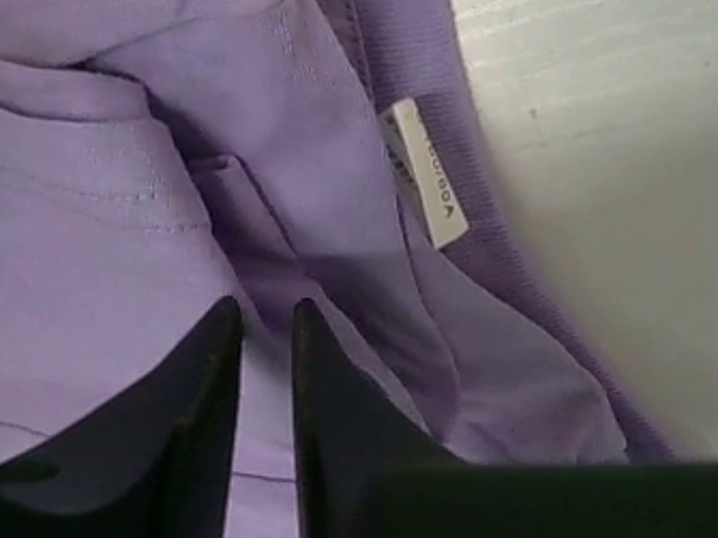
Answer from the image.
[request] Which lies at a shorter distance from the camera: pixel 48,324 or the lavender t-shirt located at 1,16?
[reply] lavender t-shirt located at 1,16
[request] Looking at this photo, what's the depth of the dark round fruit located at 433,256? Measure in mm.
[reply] not in view
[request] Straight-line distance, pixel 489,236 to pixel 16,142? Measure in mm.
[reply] 89
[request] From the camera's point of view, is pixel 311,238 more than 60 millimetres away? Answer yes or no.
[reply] yes
